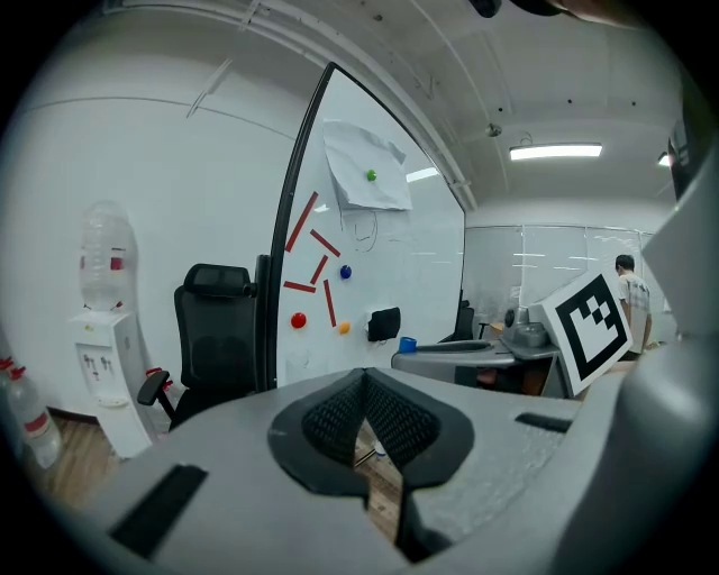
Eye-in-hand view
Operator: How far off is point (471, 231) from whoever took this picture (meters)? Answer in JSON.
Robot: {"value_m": 2.792}
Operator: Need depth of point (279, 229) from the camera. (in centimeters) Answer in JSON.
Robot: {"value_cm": 26.2}
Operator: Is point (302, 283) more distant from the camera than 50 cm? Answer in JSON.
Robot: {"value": false}
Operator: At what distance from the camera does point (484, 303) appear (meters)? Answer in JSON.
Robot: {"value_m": 2.561}
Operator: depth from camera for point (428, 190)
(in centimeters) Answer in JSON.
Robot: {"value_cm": 63.4}
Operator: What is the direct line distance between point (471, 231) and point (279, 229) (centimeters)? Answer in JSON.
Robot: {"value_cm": 349.4}
